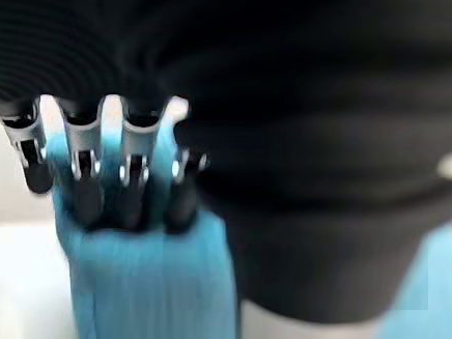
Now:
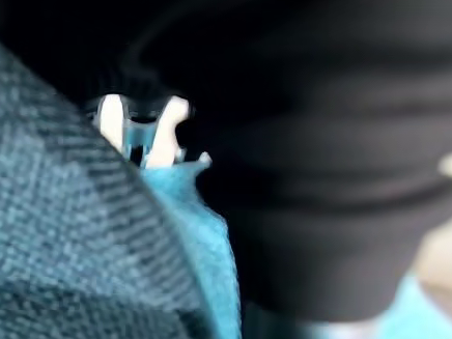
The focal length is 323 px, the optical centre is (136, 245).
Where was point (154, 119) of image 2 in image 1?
on the gripper
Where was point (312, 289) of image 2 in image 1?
on the gripper
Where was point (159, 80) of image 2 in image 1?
on the gripper
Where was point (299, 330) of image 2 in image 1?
on the gripper
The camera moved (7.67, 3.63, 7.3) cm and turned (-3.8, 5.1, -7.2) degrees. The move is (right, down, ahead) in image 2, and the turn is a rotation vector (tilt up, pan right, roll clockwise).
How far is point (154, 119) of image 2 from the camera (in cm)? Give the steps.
In image 1: it moves with the camera, so can't triangulate
Estimated depth ≈ 13.8 cm
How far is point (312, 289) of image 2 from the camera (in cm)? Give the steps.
In image 1: it moves with the camera, so can't triangulate
Estimated depth ≈ 6.2 cm
